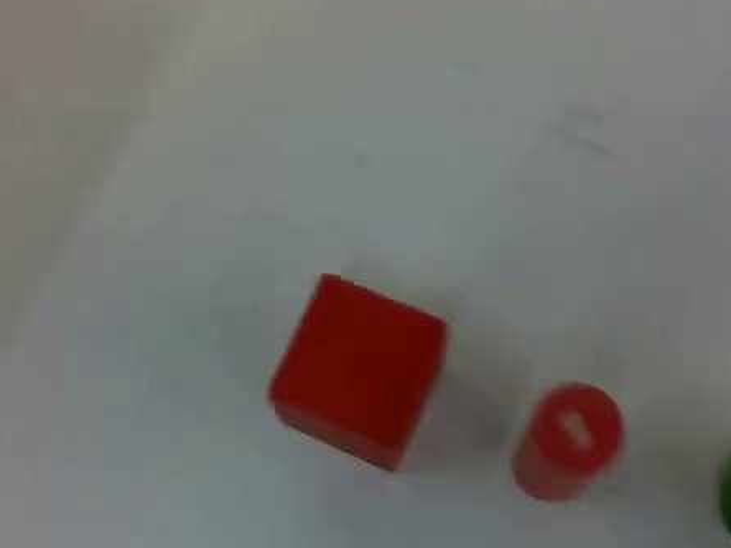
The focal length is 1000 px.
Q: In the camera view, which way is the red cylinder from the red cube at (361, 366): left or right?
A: right
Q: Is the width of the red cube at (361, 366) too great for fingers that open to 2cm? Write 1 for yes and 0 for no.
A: 1
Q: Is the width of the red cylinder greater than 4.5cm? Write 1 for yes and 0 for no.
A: 0
